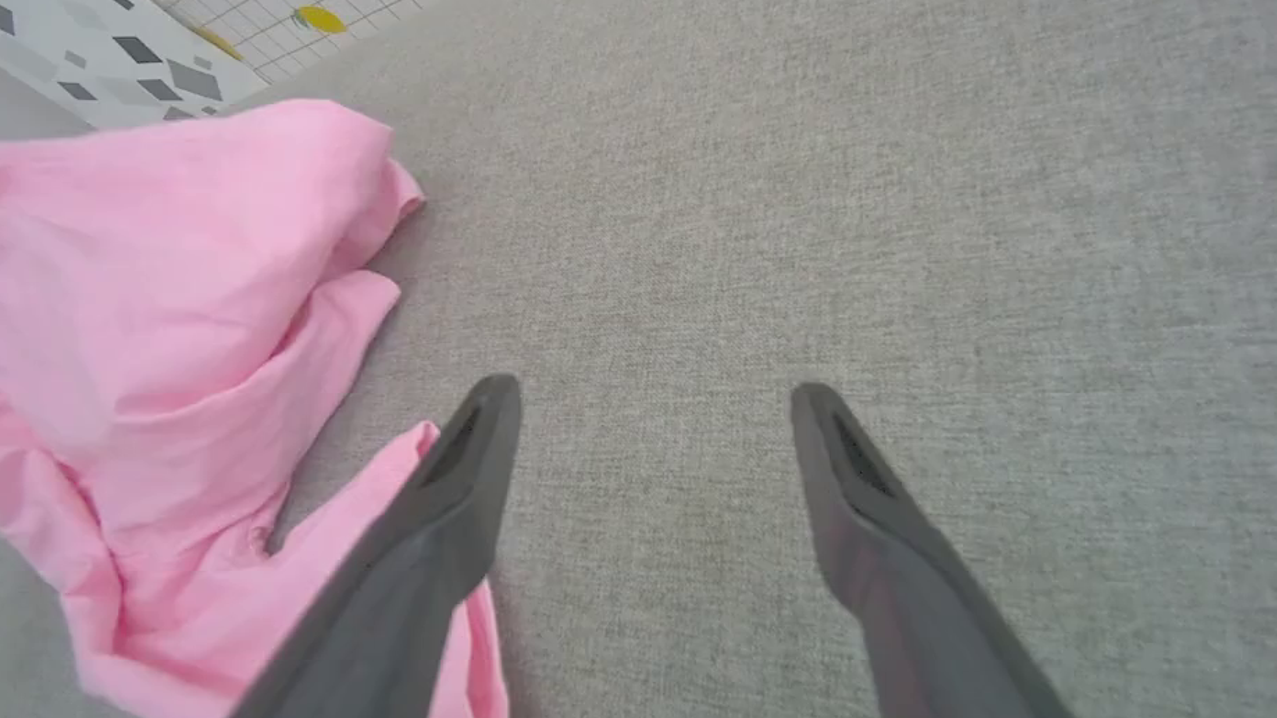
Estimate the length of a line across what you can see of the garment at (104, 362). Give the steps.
True span ≈ 19.3 cm
Edges: (83, 138), (139, 715)
Span in pixels = √((139 − 83)² + (715 − 138)²) = 580 px
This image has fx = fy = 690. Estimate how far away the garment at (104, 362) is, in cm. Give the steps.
Depth = focal length × true span ÷ span in pixels = 690 × 19.3 ÷ 580 = 23.0 cm
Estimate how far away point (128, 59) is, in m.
1.189
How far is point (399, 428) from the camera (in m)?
0.228
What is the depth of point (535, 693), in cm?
16.8
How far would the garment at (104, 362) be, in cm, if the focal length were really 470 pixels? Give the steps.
Depth = focal length × true span ÷ span in pixels = 470 × 19.3 ÷ 580 = 15.6 cm
